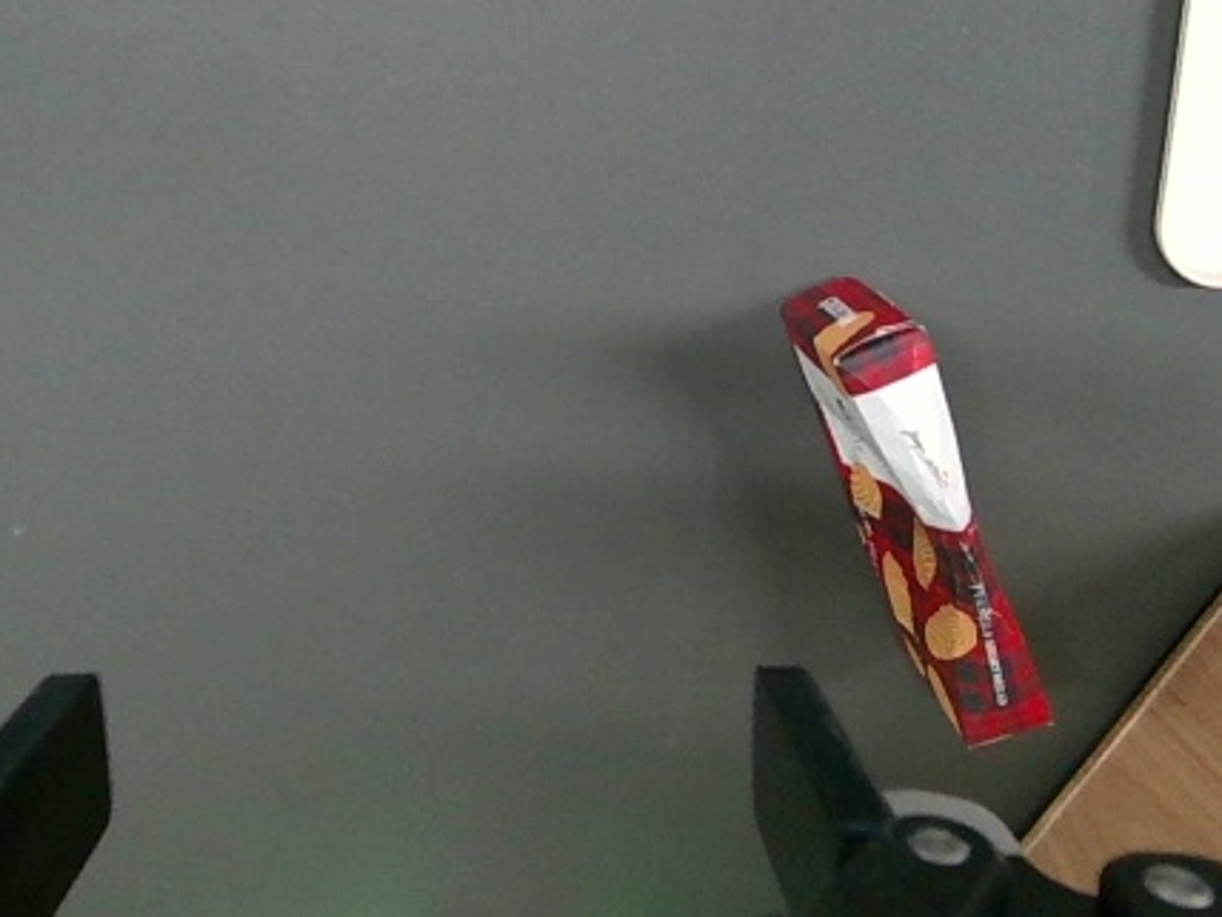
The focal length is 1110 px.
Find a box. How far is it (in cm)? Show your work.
Location: (920, 515)
Opposite edges: (836, 280), (1007, 734)
Size in pixels = √((1007 - 836)² + (734 - 280)²) = 485 px
True size ≈ 22.7 cm
Distance from the camera = focal length · true size / size in pixels = 1110 · 22.7 / 485 = 52.0 cm
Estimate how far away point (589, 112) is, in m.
0.55
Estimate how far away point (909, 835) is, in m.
0.11
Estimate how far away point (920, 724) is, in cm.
62.5
